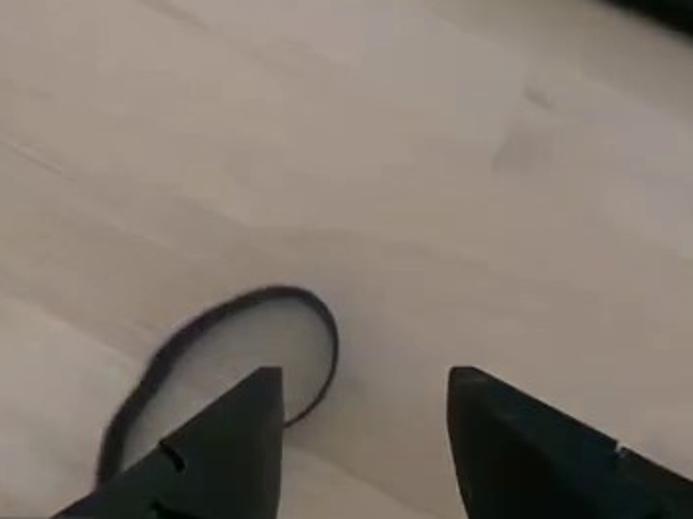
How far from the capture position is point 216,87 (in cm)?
18.5

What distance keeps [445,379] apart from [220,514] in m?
0.118

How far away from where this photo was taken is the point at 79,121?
18.1 centimetres

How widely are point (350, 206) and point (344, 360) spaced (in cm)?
4.3

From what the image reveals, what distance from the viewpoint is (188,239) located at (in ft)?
0.577

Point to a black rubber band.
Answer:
(230, 368)

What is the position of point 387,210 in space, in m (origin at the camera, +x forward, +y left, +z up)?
(0.181, -0.011, 0.014)

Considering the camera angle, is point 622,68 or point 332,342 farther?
point 622,68

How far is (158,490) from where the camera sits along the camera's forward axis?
6.2 cm

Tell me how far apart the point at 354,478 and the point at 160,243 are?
0.270ft

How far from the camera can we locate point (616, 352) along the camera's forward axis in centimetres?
17.7

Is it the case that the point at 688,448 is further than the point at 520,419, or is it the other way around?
the point at 688,448

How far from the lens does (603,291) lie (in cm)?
18.0

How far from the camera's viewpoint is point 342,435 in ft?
0.549

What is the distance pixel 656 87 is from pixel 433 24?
0.067 m

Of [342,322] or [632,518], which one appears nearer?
[632,518]

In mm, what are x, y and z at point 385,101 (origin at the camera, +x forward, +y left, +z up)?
(188, -11, 45)

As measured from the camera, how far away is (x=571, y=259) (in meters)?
0.181
